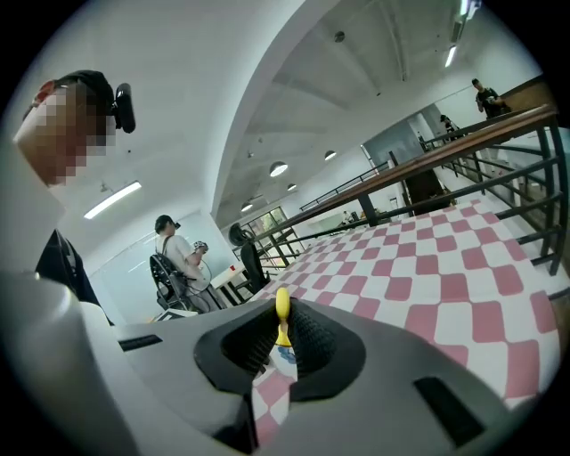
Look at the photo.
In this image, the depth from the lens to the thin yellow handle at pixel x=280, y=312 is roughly 0.090 meters.
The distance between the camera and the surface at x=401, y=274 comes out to 0.297 meters.
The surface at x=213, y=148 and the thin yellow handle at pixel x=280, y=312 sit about 1.986 meters from each other.
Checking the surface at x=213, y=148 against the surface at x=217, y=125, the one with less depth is the surface at x=217, y=125.
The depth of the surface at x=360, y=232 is 0.697 meters.
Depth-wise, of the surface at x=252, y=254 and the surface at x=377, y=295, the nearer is the surface at x=377, y=295.
